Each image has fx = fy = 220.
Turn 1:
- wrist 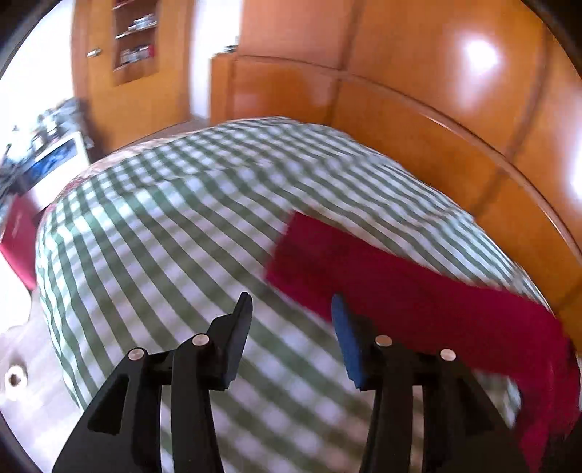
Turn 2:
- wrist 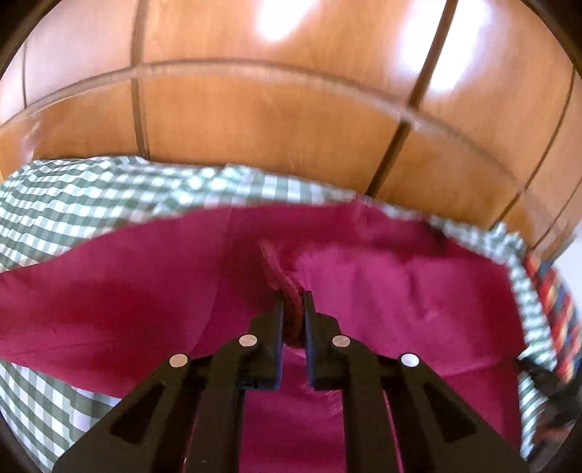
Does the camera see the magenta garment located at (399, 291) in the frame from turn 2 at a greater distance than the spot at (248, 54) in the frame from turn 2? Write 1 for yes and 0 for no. 0
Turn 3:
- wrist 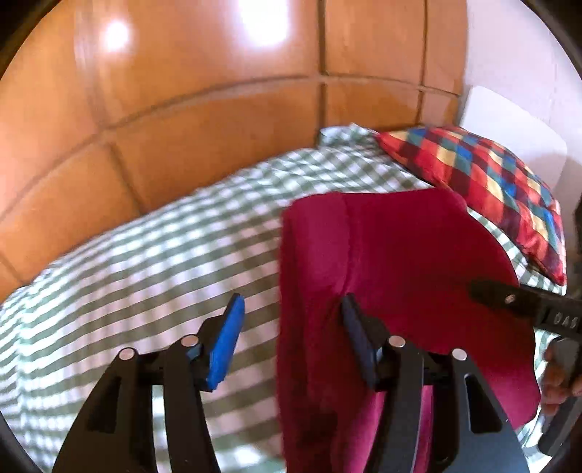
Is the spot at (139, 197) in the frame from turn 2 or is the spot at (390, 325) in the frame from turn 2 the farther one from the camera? Probably the spot at (139, 197) in the frame from turn 2.
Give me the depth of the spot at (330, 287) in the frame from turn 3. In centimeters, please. It's roughly 13 cm from the lens.
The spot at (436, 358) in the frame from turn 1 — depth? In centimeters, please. It's roughly 6 cm from the lens.
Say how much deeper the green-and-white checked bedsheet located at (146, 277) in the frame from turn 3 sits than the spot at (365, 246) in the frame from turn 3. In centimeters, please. 6 cm farther.
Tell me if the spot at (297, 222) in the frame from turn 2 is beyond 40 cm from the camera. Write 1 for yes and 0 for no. 0
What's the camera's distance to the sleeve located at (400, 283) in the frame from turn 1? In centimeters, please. The depth is 21 cm.
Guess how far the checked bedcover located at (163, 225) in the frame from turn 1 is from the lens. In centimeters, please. Approximately 21 cm.
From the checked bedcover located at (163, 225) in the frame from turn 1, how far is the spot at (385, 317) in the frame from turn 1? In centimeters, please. About 23 cm, straight-line.
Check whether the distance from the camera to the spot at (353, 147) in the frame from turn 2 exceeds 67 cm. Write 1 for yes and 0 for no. 0
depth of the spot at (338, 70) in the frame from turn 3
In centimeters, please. Close to 35 cm.
